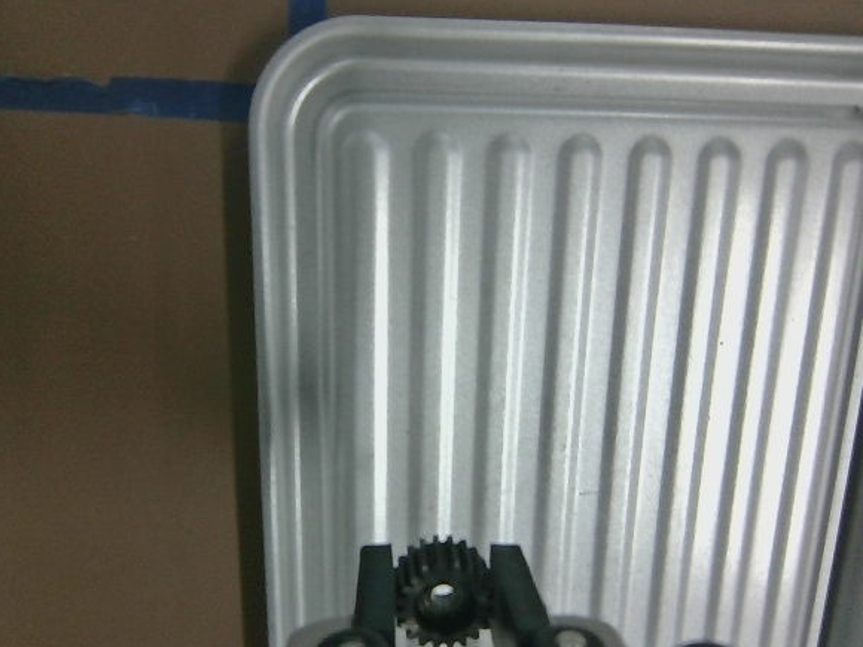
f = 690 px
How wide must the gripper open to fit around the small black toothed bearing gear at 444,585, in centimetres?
~2 cm
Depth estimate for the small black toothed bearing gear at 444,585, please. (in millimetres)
~143 mm
